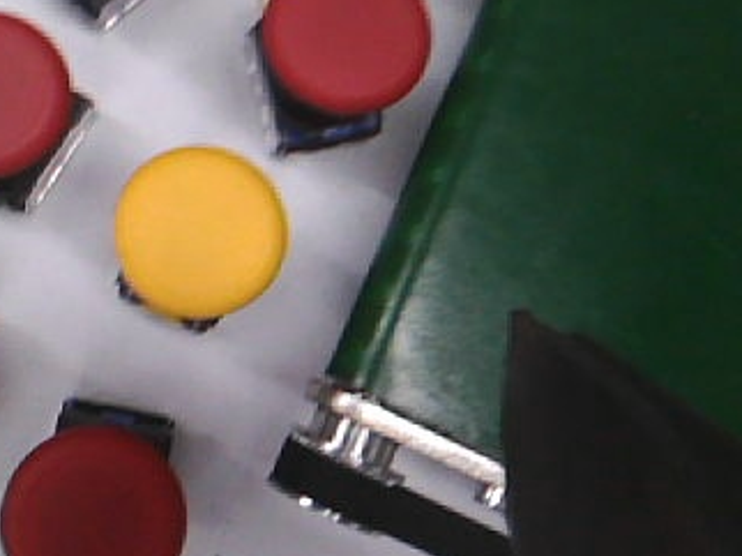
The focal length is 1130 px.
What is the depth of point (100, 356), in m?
0.32
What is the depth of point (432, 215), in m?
0.26
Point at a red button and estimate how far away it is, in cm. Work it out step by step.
Location: (95, 501)
Edges: (1, 521), (185, 521)
Span in the image = 185 - 1 = 184 px
Physical span ≈ 3.8 cm
Distance from the camera = focal length · physical span / span in the image = 1130 · 3.8 / 184 = 23.3 cm
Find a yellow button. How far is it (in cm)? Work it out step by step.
Location: (203, 220)
Edges: (201, 148), (201, 319)
Span in the image = 319 - 148 = 171 px
Physical span ≈ 3.7 cm
Distance from the camera = focal length · physical span / span in the image = 1130 · 3.7 / 171 = 24.5 cm
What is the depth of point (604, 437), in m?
0.10
